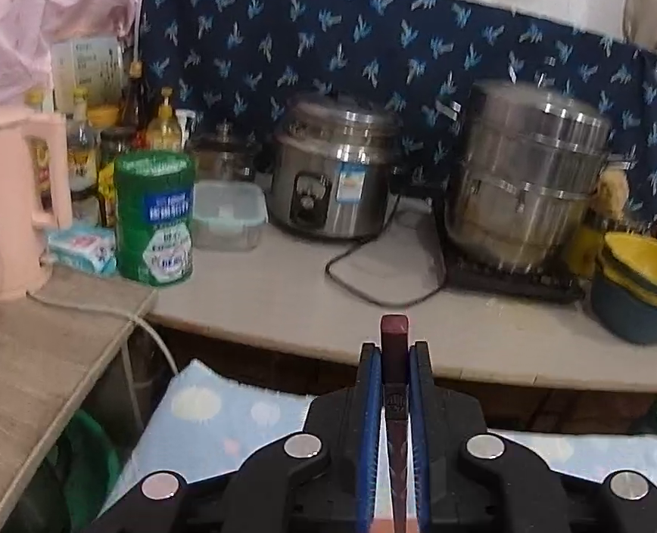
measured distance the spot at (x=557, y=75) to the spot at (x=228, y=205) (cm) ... 80.1
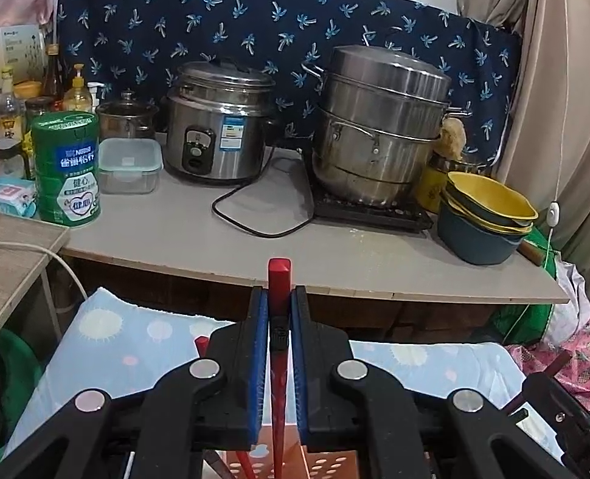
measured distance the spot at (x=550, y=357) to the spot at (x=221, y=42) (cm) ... 124.0
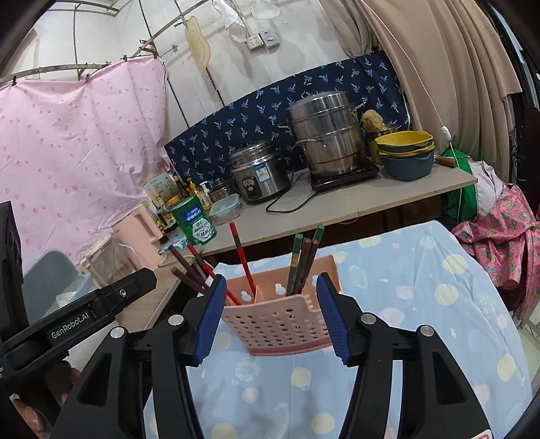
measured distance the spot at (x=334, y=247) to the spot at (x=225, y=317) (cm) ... 34.6
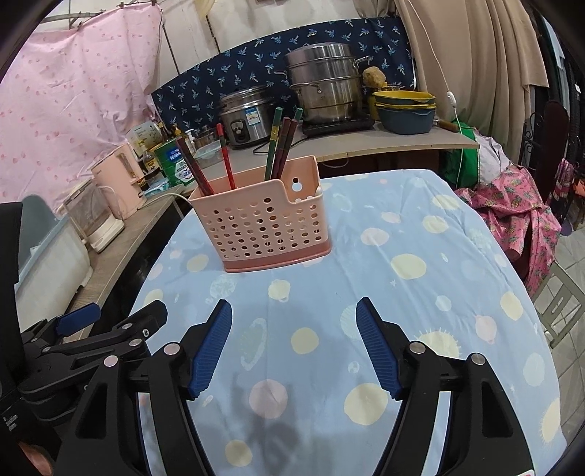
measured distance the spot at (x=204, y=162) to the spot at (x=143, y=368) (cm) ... 92.4
